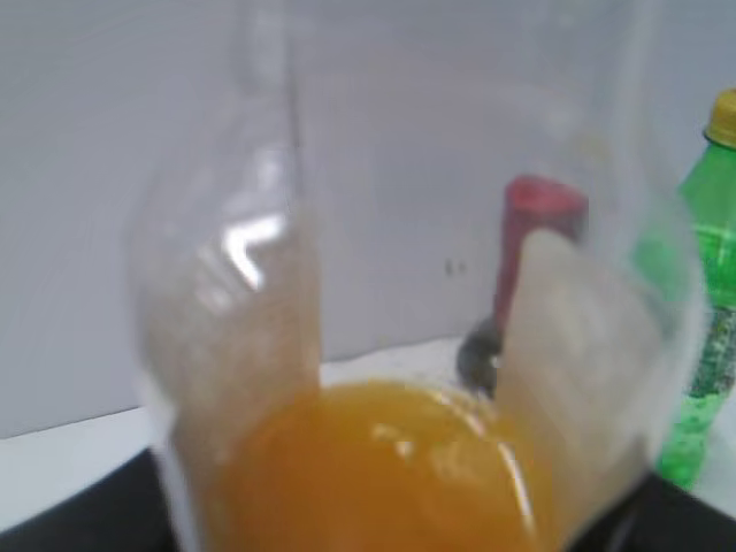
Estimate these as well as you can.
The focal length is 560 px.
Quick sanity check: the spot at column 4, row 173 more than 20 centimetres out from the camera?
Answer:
Yep.
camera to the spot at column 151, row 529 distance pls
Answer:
Approximately 6.5 centimetres.
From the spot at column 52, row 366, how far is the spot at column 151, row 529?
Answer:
32.3 centimetres
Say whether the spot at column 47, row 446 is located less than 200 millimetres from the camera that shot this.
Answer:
Nope.
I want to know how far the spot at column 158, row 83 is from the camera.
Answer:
28.5 centimetres, roughly.
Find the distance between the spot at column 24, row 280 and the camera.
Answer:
I'd say 30.8 centimetres.
